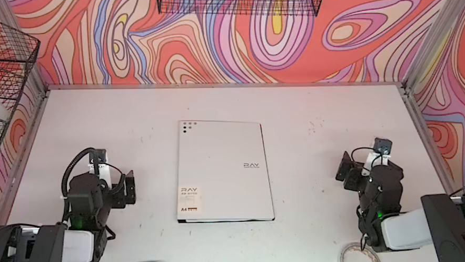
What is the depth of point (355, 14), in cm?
108.7
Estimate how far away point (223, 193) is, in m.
0.974
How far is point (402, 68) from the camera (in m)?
1.253
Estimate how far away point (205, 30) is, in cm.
113.5
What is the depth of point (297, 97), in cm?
123.2
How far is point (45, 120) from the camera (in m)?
1.151
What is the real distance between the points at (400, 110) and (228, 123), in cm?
54.7
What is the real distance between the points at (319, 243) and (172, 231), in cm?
34.8
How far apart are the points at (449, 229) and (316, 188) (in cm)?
49.2
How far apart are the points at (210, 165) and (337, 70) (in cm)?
54.8
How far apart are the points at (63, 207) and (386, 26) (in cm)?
99.5
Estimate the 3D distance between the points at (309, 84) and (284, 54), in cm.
17.7
